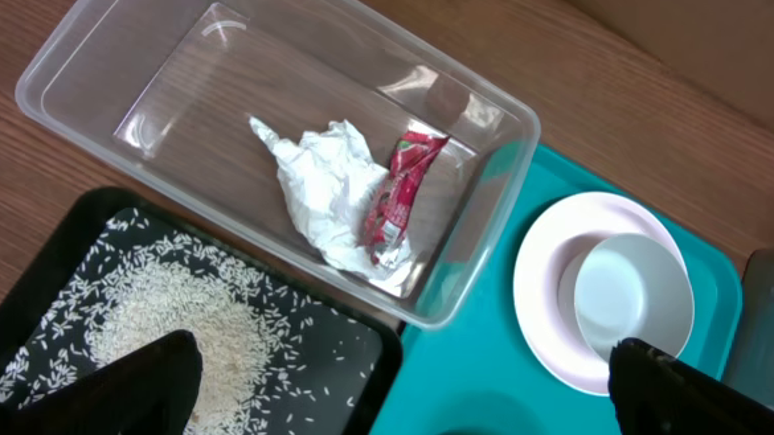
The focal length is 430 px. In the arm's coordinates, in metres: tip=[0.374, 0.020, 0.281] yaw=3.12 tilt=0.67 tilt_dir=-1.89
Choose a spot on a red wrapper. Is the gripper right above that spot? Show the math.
Red wrapper: pixel (420, 147)
Where the gripper would land: (331, 302)
Offset right in the image ≈ 0.074 m
Offset up in the image ≈ 0.140 m
Image right, in the arm's axes = (cos(yaw), sin(yaw)) = (cos(3.12), sin(3.12)) = (-1.000, 0.022)
Image up, in the arm's axes = (-sin(yaw), cos(yaw)) = (-0.022, -1.000)
Move = offset right · image right + offset up · image up = 0.074 · (-1.000, 0.022) + 0.140 · (-0.022, -1.000) = (-0.077, -0.138) m
Target = tip + move = (0.374, 0.020) + (-0.077, -0.138) = (0.297, -0.118) m
Length of the move = √((-0.077)² + (-0.138)²) = 0.158 m
Lined up (within 0.02 m)? 0.158 ≥ 0.02, so no
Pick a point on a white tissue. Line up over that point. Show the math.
White tissue: pixel (331, 176)
Where the gripper would land: (331, 302)
Offset right in the image ≈ -0.006 m
Offset up in the image ≈ 0.101 m
Image right, in the arm's axes = (cos(yaw), sin(yaw)) = (cos(3.12), sin(3.12)) = (-1.000, 0.022)
Image up, in the arm's axes = (-sin(yaw), cos(yaw)) = (-0.022, -1.000)
Move = offset right · image right + offset up · image up = -0.006 · (-1.000, 0.022) + 0.101 · (-0.022, -1.000) = (0.004, -0.101) m
Target = tip + move = (0.374, 0.020) + (0.004, -0.101) = (0.378, -0.081) m
Length of the move = √(0.004² + (-0.101)²) = 0.101 m
Already lined up (within 0.02 m)? 0.101 ≥ 0.02, so no
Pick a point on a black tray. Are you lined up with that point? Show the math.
Black tray: pixel (60, 259)
Where the gripper would land: (331, 302)
Offset right in the image ≈ -0.208 m
Offset up in the image ≈ 0.033 m
Image right, in the arm's axes = (cos(yaw), sin(yaw)) = (cos(3.12), sin(3.12)) = (-1.000, 0.022)
Image up, in the arm's axes = (-sin(yaw), cos(yaw)) = (-0.022, -1.000)
Move = offset right · image right + offset up · image up = -0.208 · (-1.000, 0.022) + 0.033 · (-0.022, -1.000) = (0.207, -0.038) m
Target = tip + move = (0.374, 0.020) + (0.207, -0.038) = (0.581, -0.018) m
Length of the move = √(0.207² + (-0.038)²) = 0.210 m
Lined up (within 0.02 m)? 0.210 ≥ 0.02, so no
